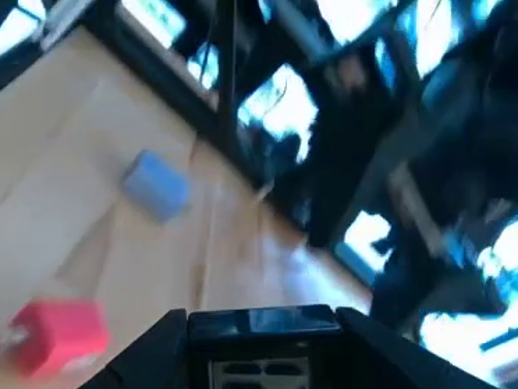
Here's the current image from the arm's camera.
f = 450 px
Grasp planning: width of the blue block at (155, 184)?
6.0 centimeters
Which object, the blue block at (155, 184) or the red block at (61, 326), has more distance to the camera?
the blue block
